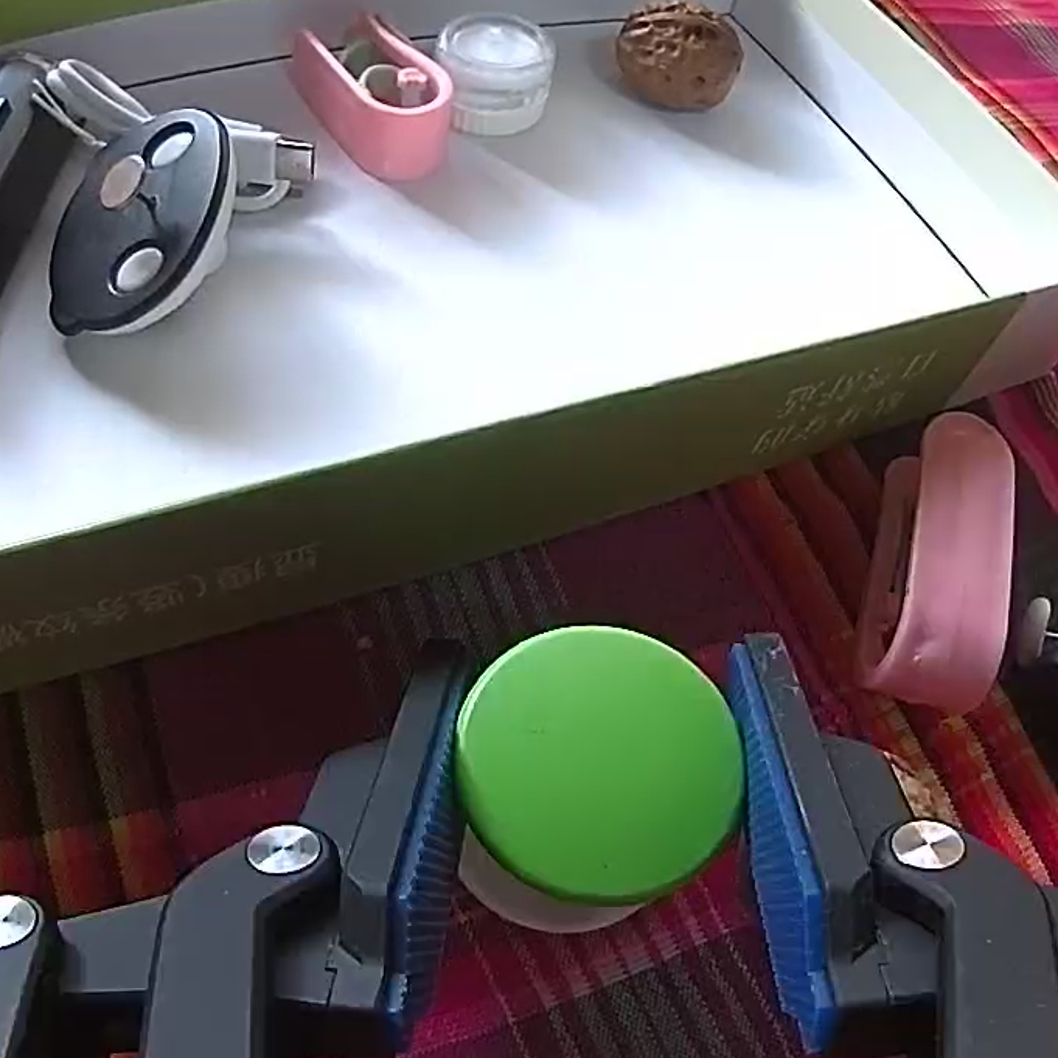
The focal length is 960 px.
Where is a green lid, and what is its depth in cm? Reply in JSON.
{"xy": [598, 760], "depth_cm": 10.0}
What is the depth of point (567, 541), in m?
0.15
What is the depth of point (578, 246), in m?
0.19
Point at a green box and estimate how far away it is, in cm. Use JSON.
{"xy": [350, 546], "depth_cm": 12.4}
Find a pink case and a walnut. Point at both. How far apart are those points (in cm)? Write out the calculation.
Pink case: at (375, 95), depth ≈ 19.9 cm
Walnut: at (678, 53), depth ≈ 21.3 cm
Gap in the image plane ≈ 6.9 cm
Depth gap = 21.3 - 19.9 = 1.4 cm
Straight-line distance = sqrt(gap in the image plane^2 + depth gap^2) = sqrt(6.9^2 + 1.4^2) = 7.0 cm
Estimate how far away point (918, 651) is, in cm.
13.1
